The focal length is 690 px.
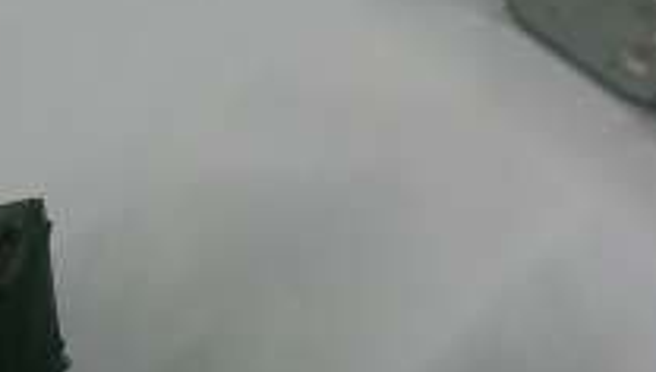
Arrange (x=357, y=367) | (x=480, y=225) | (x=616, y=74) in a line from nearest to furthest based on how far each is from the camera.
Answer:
1. (x=357, y=367)
2. (x=480, y=225)
3. (x=616, y=74)

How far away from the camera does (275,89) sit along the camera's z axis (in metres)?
0.159

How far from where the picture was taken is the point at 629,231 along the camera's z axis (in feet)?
0.491

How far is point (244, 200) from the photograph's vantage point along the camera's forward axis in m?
0.140

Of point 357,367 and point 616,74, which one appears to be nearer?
point 357,367

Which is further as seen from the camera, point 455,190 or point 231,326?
point 455,190

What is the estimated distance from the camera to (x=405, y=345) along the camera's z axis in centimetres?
12.6

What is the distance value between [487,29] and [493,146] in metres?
0.041

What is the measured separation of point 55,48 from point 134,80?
0.021m

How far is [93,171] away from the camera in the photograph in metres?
0.138

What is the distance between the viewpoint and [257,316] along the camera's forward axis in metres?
0.125

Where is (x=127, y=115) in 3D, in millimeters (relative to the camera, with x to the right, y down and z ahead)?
(-44, -15, 149)

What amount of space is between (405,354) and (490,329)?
18mm

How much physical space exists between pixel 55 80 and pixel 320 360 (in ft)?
0.282

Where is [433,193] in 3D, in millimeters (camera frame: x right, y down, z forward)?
(23, 2, 148)

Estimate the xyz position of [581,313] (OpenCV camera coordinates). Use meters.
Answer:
(0.050, 0.025, 0.135)

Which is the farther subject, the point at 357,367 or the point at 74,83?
the point at 74,83

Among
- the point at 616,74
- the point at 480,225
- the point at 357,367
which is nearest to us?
the point at 357,367

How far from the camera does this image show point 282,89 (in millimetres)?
160

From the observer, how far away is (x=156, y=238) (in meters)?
0.131

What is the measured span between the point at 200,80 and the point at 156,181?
0.030 meters

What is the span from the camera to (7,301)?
7.4 cm
